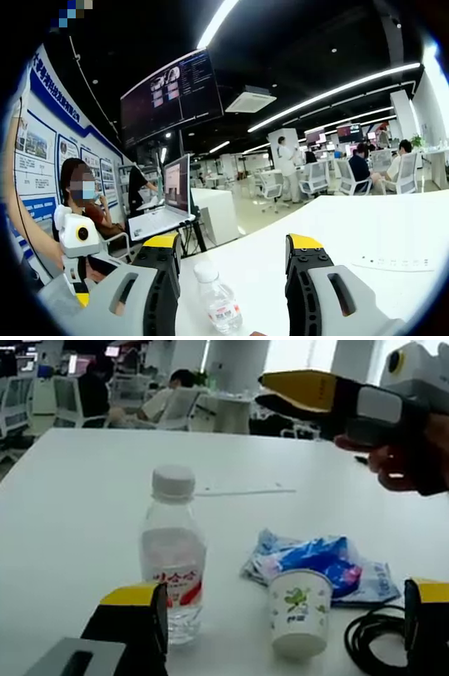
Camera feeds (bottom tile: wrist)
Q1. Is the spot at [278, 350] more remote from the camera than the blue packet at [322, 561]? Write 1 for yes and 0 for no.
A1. 1

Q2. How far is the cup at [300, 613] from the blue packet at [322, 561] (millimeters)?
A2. ~128mm.

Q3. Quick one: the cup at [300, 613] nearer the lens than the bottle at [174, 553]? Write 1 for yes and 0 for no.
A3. 0

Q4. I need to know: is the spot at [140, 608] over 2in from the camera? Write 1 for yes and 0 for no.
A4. 1

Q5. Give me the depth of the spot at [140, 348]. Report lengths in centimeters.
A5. ~535.0cm.

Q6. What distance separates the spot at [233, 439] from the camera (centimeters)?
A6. ~110.9cm.

